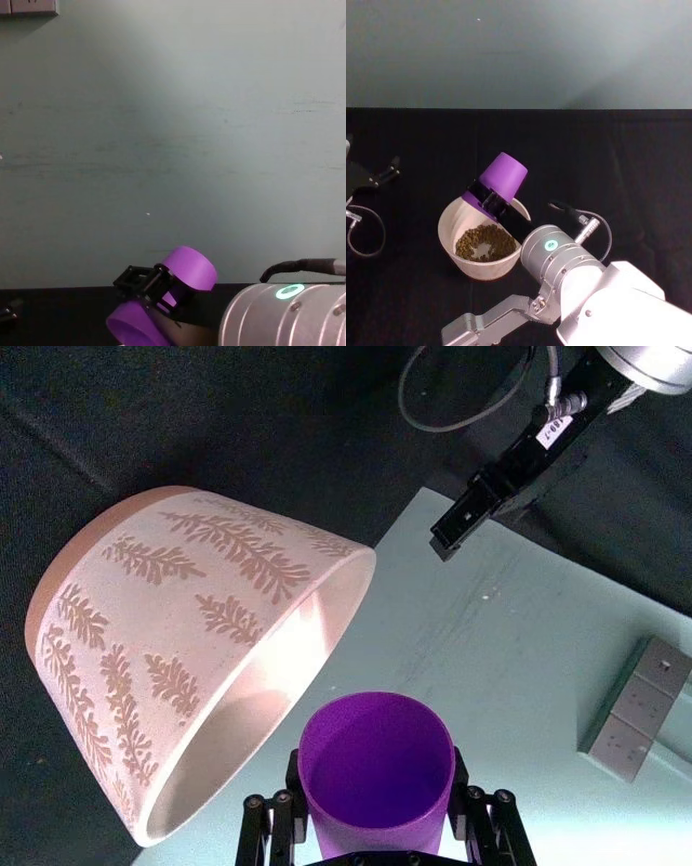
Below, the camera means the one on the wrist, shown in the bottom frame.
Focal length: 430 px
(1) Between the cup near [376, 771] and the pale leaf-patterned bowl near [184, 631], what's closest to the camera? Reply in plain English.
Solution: Between the cup near [376, 771] and the pale leaf-patterned bowl near [184, 631], the one that comes first in depth is the pale leaf-patterned bowl.
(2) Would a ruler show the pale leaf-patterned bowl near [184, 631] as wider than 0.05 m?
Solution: Yes.
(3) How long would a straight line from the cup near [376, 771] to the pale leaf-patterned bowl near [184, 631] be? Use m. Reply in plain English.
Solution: A string stretched from the cup near [376, 771] to the pale leaf-patterned bowl near [184, 631] would measure 0.097 m.
